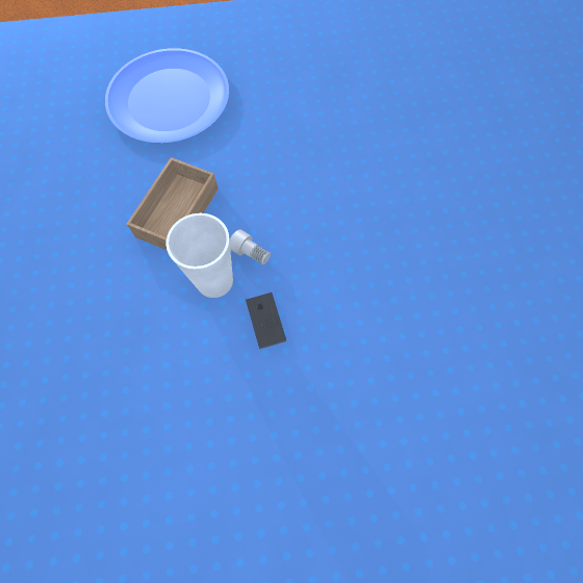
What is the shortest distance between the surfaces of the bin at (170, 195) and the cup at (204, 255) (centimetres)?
~4 cm
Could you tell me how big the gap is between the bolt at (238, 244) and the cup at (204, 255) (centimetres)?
~2 cm
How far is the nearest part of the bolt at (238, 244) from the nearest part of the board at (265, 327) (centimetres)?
~4 cm
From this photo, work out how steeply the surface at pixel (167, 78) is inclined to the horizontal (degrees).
~0°
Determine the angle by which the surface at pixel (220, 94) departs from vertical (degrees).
~66°
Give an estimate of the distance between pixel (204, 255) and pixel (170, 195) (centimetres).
~13 cm
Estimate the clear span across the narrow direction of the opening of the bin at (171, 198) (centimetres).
~6 cm
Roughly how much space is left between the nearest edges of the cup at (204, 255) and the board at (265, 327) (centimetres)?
~3 cm
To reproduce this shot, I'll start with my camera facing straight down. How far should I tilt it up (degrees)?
~22°
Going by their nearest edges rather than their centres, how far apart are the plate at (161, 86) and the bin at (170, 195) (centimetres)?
~5 cm
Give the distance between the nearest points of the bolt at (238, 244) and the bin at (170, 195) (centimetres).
~6 cm
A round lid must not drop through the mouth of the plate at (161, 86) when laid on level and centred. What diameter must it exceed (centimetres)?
~19 cm
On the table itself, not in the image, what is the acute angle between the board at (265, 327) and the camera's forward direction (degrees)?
~15°
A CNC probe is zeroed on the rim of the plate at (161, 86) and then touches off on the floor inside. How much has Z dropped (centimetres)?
~1 cm
